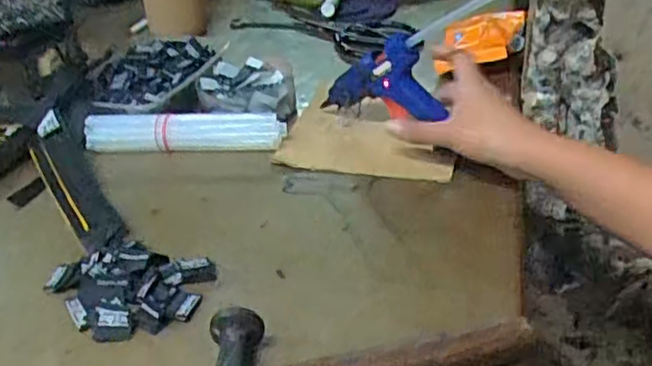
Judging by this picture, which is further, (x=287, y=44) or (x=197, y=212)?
(x=287, y=44)

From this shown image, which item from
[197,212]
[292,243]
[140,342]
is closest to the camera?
[140,342]

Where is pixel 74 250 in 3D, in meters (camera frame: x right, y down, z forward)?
(-0.197, 0.053, 0.504)

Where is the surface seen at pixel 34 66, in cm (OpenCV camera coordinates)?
(-30.2, -12.1, 66.8)

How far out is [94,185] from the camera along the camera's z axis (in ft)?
1.87

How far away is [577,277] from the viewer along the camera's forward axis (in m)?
0.63

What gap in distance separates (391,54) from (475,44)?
155mm

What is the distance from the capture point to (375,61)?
57.2 cm

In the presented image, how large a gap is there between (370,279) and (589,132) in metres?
0.25

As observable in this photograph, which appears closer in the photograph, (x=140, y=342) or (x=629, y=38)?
(x=140, y=342)

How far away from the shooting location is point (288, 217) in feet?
1.69

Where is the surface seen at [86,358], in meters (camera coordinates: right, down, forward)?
(-0.152, 0.111, 0.408)

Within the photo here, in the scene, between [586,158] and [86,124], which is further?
[86,124]

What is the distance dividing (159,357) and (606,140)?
1.297ft

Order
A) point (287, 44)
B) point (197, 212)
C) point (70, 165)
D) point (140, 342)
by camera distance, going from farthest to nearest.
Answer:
point (287, 44) > point (70, 165) > point (197, 212) > point (140, 342)

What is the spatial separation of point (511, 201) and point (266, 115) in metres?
0.24

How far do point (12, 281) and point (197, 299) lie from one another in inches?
6.16

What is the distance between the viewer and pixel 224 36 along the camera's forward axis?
3.002 feet

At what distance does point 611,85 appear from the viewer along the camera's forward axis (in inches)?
20.43

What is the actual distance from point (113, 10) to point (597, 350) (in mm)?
817

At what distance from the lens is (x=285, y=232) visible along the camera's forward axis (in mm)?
499

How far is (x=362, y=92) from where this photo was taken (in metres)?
0.60

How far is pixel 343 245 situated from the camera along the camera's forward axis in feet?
1.58
